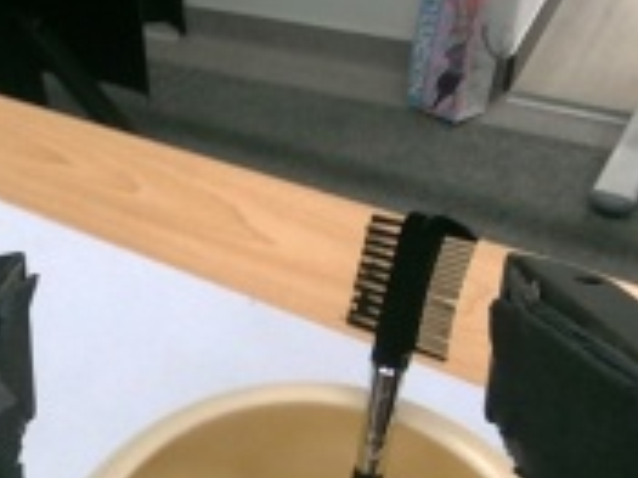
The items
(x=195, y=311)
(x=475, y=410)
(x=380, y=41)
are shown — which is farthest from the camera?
(x=380, y=41)

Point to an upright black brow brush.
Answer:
(366, 461)

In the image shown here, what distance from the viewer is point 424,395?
28.6cm

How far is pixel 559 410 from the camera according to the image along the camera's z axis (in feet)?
0.298

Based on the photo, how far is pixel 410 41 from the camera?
1.676m

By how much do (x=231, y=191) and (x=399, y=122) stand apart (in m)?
1.199

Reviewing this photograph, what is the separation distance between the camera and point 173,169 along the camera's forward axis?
422 millimetres

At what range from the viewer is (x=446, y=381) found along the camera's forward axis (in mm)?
293

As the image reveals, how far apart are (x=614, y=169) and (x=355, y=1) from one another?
0.626 meters

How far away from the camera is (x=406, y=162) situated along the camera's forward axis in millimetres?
1478

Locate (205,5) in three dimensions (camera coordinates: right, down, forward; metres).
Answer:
(-0.269, -0.544, 1.857)

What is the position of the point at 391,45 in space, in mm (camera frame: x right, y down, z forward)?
(140, -396, 1697)

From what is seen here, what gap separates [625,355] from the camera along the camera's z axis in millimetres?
82

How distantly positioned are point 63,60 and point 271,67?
1.628 ft

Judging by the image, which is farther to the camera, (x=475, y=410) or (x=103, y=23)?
(x=103, y=23)

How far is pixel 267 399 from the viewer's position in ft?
0.522

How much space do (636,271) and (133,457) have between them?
1.214m

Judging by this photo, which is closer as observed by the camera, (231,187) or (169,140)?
(231,187)
